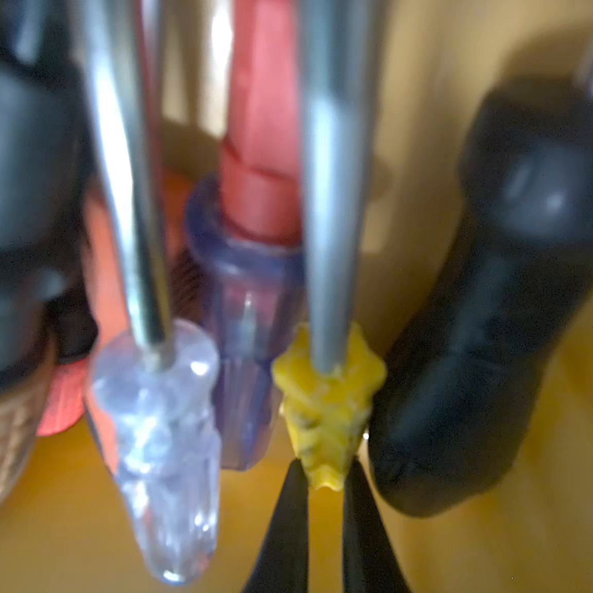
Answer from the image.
Right now, the screwdriver near (242,210) is 3 in from the gripper tips.
